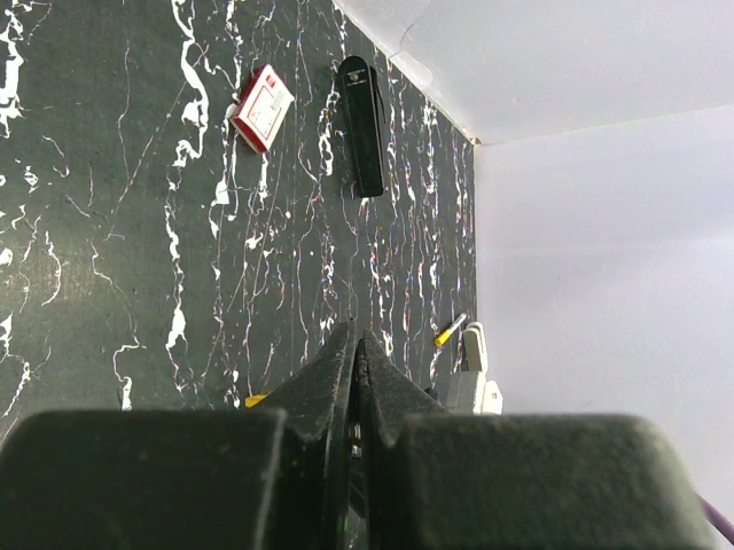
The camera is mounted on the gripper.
Q: Find how much deeper point (693, 395) is than point (146, 130) in this image. Report lengths in centimeters. A rough figure will do.
A: 46 cm
Q: how far away is point (476, 355) from the camera in this shot
Report lengths in centimeters. A rough figure will do.
A: 84 cm
Q: Less than 56 cm between the lens and point (708, 442)?
A: no
